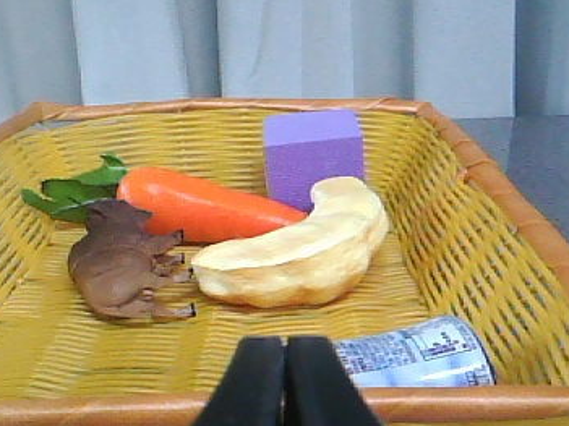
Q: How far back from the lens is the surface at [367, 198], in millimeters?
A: ~414 mm.
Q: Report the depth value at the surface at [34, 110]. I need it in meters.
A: ~0.533 m.
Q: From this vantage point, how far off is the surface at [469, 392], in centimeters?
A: ~21.1 cm.
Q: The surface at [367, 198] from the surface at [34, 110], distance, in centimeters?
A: ~24.8 cm.
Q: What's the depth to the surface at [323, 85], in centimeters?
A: ~71.4 cm.
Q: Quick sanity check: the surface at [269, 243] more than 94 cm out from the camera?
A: Nope.
